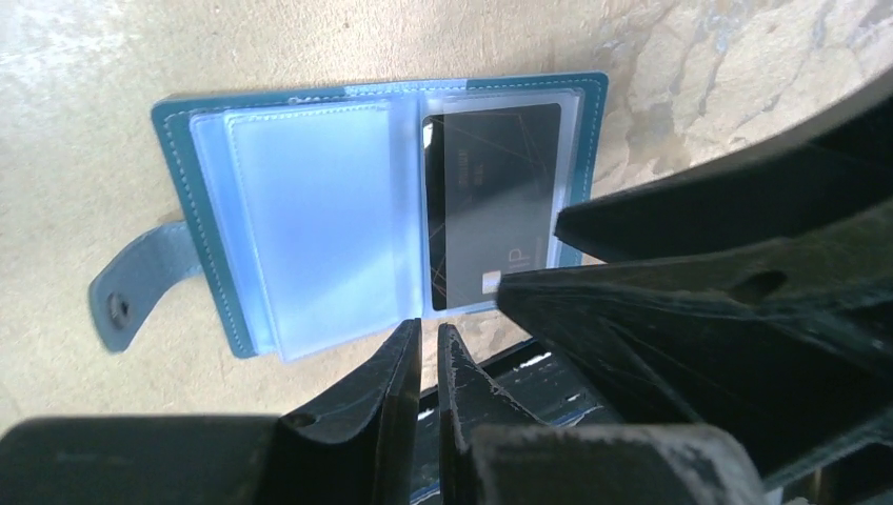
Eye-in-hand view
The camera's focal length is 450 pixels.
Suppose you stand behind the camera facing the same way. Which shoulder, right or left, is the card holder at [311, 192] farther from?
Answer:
right
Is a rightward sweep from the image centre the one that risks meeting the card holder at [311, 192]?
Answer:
no
